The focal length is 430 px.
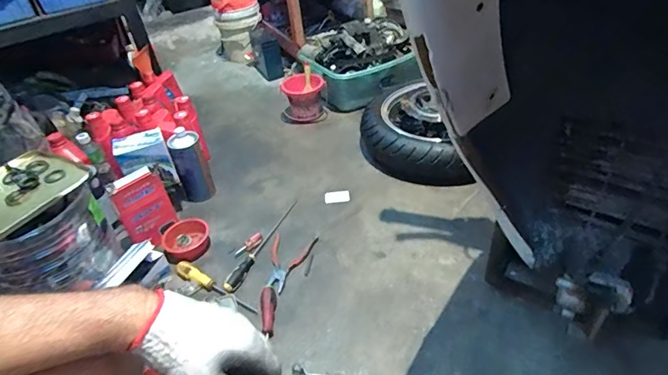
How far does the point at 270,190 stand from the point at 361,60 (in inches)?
24.27

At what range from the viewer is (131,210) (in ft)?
3.541

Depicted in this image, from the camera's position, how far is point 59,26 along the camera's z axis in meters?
1.393

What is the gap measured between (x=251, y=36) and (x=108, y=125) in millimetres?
931

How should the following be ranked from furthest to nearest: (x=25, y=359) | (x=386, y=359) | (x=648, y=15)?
(x=386, y=359) > (x=648, y=15) > (x=25, y=359)

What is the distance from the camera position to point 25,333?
0.324 m

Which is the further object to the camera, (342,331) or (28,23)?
(28,23)

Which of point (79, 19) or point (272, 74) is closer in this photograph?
point (79, 19)

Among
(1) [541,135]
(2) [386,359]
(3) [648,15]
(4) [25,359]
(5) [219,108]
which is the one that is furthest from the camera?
(5) [219,108]

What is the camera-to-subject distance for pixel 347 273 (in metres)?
1.034

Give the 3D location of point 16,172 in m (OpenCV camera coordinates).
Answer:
(-0.708, -0.034, 0.961)

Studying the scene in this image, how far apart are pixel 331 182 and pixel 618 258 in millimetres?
844

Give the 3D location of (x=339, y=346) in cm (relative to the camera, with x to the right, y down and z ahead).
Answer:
(1.1, 32.8, 88.8)

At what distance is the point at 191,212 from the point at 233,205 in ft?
0.423

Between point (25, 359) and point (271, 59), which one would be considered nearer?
point (25, 359)

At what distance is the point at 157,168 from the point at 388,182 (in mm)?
656

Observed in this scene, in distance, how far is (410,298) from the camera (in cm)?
96.8

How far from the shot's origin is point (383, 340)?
0.887m

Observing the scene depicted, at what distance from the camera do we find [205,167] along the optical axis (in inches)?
50.61

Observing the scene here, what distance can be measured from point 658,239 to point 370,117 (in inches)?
36.44

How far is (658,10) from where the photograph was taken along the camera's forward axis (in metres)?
0.474

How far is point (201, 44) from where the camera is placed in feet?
7.617

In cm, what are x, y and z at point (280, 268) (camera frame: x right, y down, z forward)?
(-13.3, 20.0, 106.7)
